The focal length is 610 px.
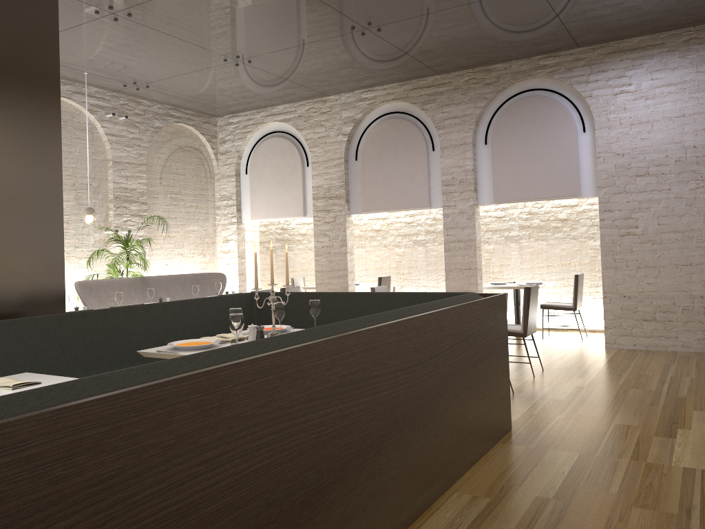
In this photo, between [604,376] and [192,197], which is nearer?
[604,376]

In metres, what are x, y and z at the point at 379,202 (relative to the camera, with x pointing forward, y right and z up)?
(9.47, 0.41, 0.57)

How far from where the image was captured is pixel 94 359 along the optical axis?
155 inches

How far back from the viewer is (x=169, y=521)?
1646mm

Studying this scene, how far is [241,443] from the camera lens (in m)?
1.91

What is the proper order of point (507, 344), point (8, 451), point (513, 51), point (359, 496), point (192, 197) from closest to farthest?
point (8, 451)
point (359, 496)
point (507, 344)
point (513, 51)
point (192, 197)

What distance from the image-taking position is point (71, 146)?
27.5ft

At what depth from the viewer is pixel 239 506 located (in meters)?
1.89

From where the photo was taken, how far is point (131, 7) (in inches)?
242

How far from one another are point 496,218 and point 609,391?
4.84 meters

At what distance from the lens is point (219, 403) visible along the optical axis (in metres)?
1.83

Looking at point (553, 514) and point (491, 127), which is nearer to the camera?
point (553, 514)

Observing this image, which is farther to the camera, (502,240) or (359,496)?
(502,240)

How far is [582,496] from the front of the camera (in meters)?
3.19

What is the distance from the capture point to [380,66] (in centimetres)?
837

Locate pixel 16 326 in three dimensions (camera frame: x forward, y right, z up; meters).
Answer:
(3.53, -1.95, -0.51)

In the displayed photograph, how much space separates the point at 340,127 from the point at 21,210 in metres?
6.23

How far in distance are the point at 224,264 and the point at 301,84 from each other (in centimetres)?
362

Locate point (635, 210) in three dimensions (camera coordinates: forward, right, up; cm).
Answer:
(756, 350, 35)

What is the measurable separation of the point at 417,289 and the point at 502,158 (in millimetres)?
3114

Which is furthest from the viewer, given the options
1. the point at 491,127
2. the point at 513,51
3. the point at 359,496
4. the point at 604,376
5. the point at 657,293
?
the point at 491,127

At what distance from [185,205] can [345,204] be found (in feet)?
8.89

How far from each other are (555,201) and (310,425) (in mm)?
8074
